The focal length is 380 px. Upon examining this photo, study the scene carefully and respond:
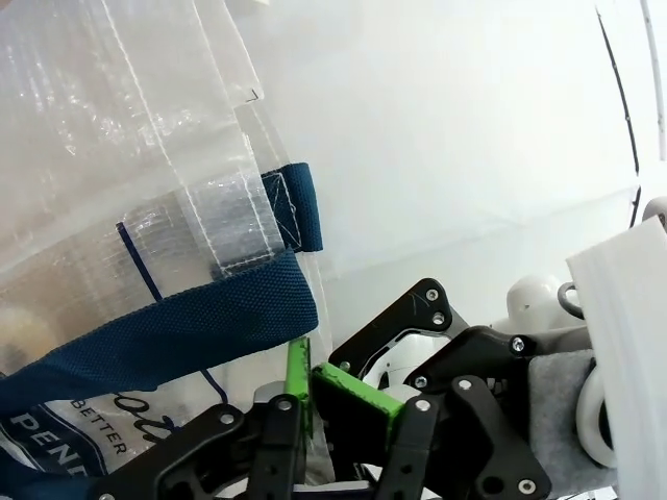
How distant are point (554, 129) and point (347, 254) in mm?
831

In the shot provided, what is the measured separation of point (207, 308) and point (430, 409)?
0.074 m

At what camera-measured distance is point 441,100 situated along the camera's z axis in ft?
3.359

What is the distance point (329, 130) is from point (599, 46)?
991mm

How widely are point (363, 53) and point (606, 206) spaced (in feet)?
3.402

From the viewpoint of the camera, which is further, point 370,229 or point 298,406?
point 370,229

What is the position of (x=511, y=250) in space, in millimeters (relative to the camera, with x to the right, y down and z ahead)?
(605, -68, 1250)

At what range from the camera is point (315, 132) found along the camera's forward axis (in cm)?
106.5

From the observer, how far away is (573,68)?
95.9 cm

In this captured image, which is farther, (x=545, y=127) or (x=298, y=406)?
(x=545, y=127)

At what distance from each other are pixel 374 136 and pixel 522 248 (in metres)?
0.660

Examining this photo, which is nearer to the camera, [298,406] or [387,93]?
[298,406]

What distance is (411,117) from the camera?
1.044 meters

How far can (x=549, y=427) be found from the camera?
90mm

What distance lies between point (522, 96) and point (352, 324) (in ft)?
3.258

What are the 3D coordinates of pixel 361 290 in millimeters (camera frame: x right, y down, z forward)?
(70, 72, 1319)

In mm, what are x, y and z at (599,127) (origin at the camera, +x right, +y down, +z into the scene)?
(903, -497, 1039)

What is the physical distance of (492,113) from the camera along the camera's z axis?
1044 mm

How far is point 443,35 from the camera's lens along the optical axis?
3.058ft

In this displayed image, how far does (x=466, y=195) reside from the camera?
1.167 m

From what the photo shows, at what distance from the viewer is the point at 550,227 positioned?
1231 mm
